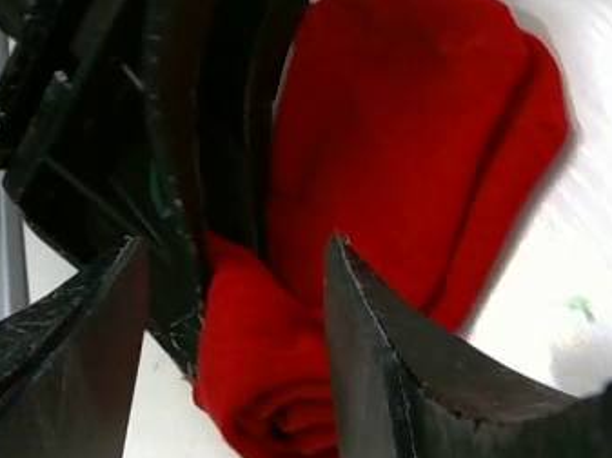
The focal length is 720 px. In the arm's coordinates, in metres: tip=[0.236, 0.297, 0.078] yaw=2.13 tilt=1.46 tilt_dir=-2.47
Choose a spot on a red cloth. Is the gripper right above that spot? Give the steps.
Red cloth: at (422, 126)
Where the gripper would land: (413, 331)
Error right in the image: about 0.016 m
Error up in the image: about 0.055 m
Image right, in the arm's axes = (cos(yaw), sin(yaw)) = (cos(2.13), sin(2.13)) = (-0.531, 0.848)
Image up, in the arm's axes = (-sin(yaw), cos(yaw)) = (-0.848, -0.531)
Move = error right * image right + error up * image up = 0.016 * (-0.531, 0.848) + 0.055 * (-0.848, -0.531) = (-0.055, -0.016) m
New position = tip + move = (0.236, 0.297) + (-0.055, -0.016) = (0.181, 0.281) m
Length of the move = sqrt((-0.055)^2 + (-0.016)^2) = 0.057 m
Lined up (within 0.02 m)? 0.057 >= 0.02, so no
